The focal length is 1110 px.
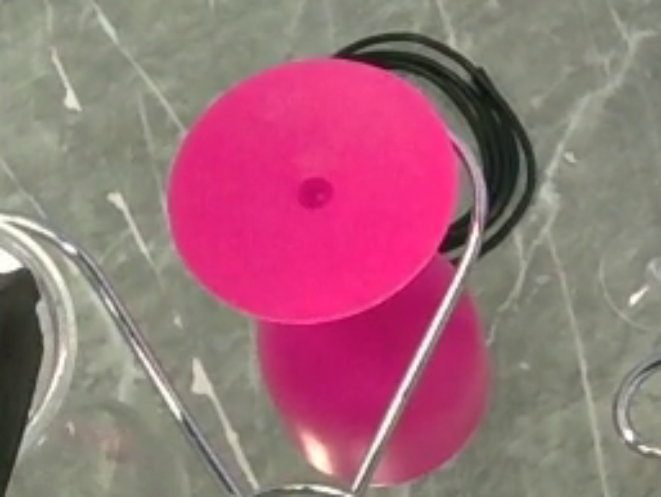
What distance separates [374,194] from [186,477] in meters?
0.346

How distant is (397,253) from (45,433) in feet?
1.224

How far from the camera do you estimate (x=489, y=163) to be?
67.3cm

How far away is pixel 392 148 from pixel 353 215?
0.81 inches

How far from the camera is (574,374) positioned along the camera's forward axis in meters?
0.628

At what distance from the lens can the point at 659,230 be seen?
0.667 m

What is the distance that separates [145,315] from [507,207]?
0.221 metres

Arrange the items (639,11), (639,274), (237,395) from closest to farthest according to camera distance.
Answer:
(237,395) < (639,274) < (639,11)

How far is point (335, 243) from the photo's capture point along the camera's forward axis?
0.282 m

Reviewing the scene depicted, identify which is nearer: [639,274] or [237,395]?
[237,395]

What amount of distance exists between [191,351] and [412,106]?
0.357 m

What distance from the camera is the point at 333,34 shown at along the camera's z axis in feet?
2.332

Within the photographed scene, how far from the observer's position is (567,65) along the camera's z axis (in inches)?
28.07

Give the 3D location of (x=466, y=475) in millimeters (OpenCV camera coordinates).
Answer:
(74, 120, 601)

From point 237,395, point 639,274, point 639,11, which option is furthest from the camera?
point 639,11

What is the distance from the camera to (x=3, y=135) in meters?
0.669

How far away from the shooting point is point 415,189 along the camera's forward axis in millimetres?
282

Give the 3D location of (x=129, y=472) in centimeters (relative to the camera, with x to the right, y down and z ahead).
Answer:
(-10.3, 11.5, 59.4)

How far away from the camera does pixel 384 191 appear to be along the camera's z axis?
0.285 m

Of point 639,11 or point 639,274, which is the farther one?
point 639,11

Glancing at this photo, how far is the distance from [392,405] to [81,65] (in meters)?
0.431

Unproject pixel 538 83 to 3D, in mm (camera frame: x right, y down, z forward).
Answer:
(135, -107, 705)
